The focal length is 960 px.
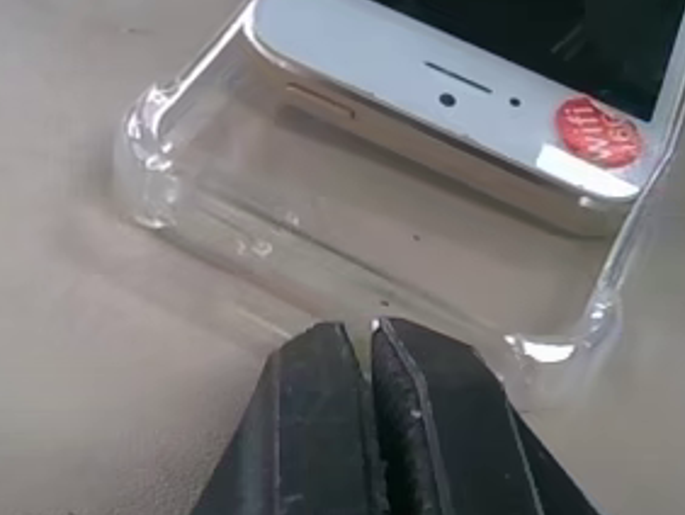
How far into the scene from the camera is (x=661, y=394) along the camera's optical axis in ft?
0.396

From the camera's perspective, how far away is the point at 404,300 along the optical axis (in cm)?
12.2

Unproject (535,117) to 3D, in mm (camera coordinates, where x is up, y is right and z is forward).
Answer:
(17, 23, 120)

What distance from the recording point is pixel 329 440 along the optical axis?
0.072 m

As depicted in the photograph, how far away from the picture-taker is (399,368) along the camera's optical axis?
0.089 meters

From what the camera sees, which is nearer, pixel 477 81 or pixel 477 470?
pixel 477 470

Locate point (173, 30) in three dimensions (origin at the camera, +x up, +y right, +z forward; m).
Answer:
(0.033, -0.024, 0.139)

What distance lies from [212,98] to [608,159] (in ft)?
0.170

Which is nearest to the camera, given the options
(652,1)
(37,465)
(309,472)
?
(309,472)

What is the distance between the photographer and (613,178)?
119mm

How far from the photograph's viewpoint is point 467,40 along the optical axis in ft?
0.411

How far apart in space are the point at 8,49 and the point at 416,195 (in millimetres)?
59

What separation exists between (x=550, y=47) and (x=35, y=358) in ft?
0.248

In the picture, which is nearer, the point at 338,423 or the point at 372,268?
the point at 338,423

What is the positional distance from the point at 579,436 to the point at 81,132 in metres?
0.073

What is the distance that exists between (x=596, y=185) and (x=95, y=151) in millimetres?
62

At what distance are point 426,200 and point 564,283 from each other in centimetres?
2.1

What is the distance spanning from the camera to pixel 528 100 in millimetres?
122

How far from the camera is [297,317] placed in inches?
4.59

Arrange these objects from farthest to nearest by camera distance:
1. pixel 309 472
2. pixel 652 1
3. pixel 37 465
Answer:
pixel 652 1 > pixel 37 465 > pixel 309 472

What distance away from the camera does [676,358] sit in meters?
0.124

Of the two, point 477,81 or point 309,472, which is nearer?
point 309,472

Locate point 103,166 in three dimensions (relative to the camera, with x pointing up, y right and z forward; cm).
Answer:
(1.2, -3.1, 12.2)
